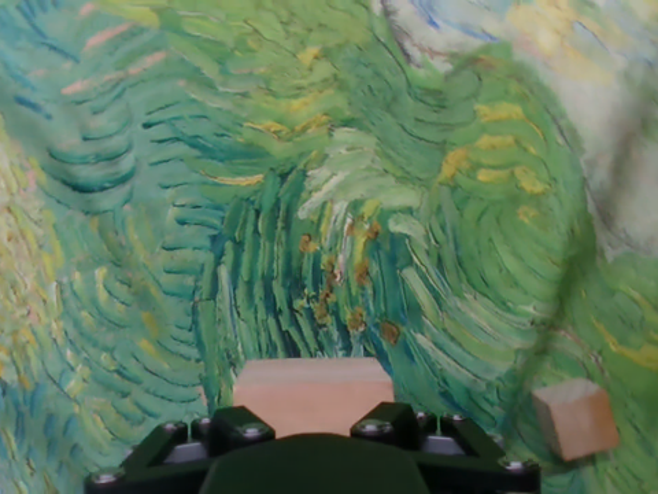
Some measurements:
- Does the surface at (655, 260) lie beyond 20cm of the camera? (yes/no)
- yes
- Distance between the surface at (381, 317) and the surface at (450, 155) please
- 10.0cm
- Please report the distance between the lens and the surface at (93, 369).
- 34.7cm
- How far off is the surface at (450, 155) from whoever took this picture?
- 35.2cm
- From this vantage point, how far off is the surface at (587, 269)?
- 35.4cm
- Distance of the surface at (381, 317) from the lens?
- 35.2cm
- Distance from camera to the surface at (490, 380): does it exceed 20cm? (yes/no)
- yes
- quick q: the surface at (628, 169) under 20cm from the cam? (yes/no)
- no
